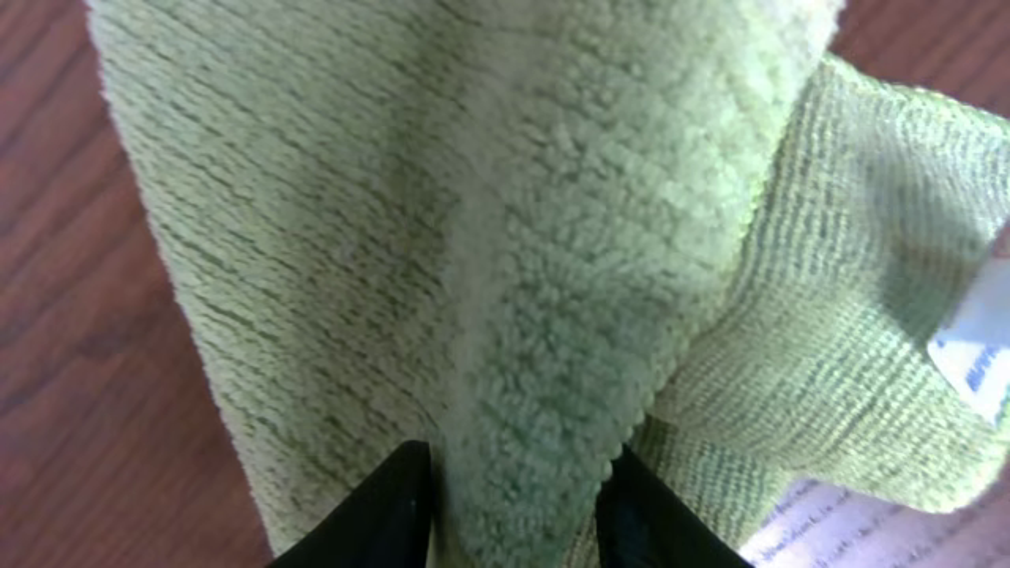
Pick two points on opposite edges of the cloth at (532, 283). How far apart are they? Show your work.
Real size: about 13.7 cm
Opposite edges: (174, 283), (963, 283)
Size in the image = 963 - 174 = 789 px
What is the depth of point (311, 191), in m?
0.103
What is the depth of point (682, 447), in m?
0.090
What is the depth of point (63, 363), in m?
0.130
